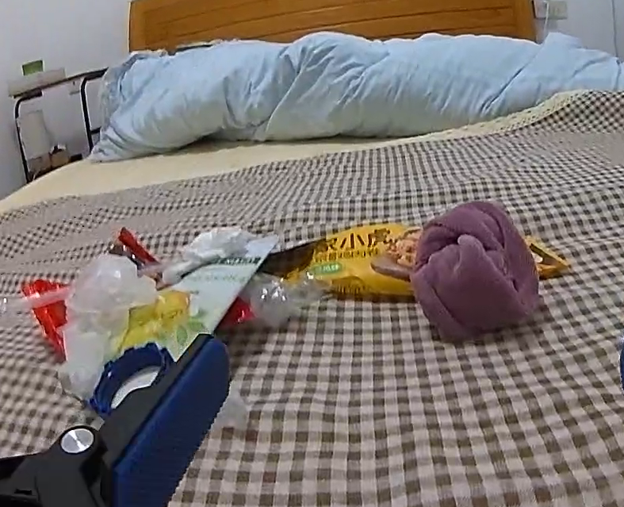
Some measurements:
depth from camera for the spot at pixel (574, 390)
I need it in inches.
8.6 inches.
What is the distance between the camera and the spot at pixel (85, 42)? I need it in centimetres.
205.1 centimetres.
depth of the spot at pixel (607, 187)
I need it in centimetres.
43.8 centimetres.
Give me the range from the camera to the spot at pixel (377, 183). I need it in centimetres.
64.2 centimetres.
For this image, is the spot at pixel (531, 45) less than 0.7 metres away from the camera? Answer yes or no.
No.
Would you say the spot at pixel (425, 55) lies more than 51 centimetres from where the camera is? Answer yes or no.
Yes.
